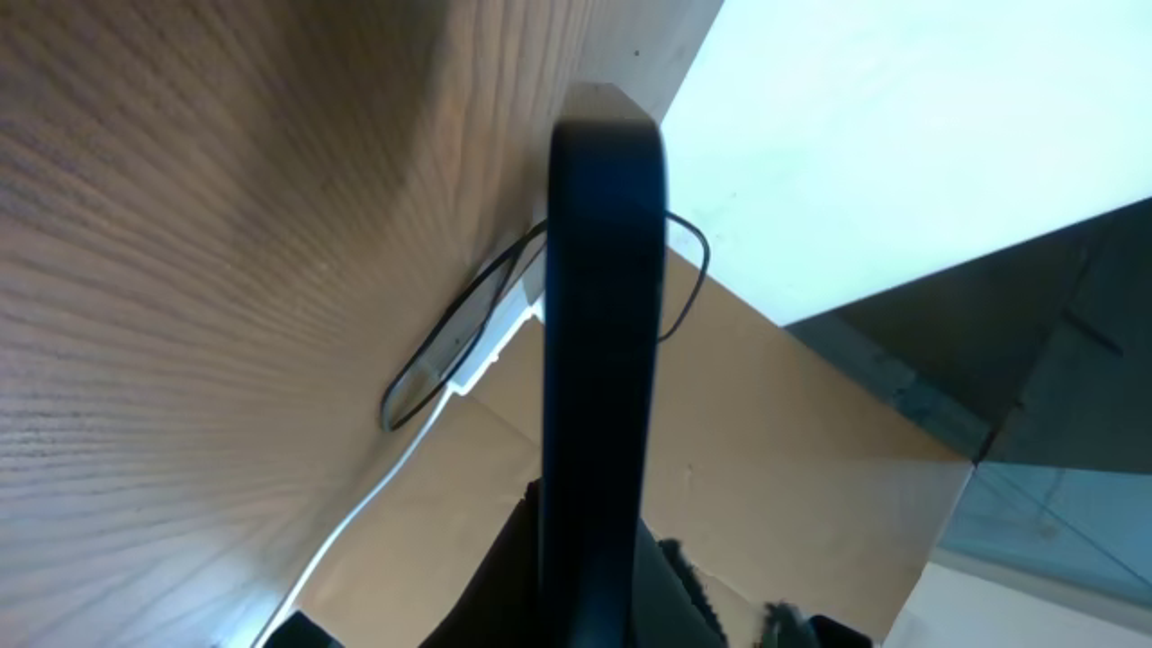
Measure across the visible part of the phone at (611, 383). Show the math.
Real size ≈ 1.0 cm
Edge pixels: (543, 382), (651, 385)
Apparent size = √((651 - 543)² + (385 - 382)²) = 108 px
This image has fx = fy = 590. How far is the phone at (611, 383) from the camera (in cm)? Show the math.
Distance from the camera = focal length × real size / apparent size = 590 × 1.0 / 108 = 5.5 cm
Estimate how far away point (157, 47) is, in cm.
8.4
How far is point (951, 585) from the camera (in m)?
2.078
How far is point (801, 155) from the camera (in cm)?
61.9
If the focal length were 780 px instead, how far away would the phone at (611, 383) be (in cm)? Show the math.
Distance from the camera = focal length × real size / apparent size = 780 × 1.0 / 108 = 7.2 cm
